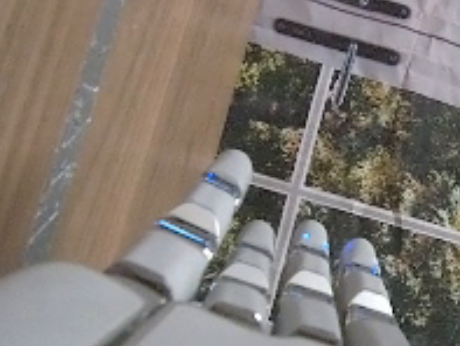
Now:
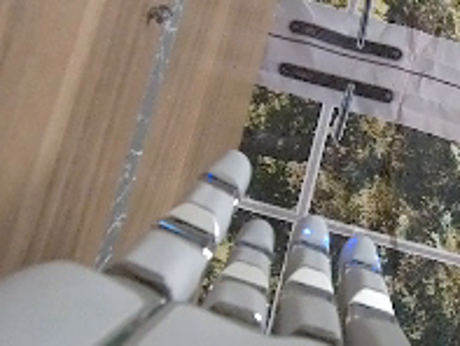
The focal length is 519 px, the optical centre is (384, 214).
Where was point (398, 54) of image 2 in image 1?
[406, 13]
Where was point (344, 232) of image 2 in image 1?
[343, 207]
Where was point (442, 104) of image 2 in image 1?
[453, 68]
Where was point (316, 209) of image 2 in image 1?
[313, 181]
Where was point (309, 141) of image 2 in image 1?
[306, 106]
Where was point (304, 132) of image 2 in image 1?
[301, 95]
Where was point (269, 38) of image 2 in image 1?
out of view
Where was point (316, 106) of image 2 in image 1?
[314, 67]
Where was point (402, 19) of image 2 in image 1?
out of view
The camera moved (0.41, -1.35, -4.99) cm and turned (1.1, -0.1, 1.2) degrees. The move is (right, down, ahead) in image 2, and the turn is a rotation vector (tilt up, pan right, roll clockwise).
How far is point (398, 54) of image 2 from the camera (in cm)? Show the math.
Match in image 1: (406, 13)
Lens distortion: small, but non-square pixels can throw off triangulation
Depth by eye ≈ 57.3 cm
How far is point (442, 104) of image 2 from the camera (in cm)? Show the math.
Match in image 1: (453, 68)
Lens distortion: small, but non-square pixels can throw off triangulation
Depth by eye ≈ 57.2 cm
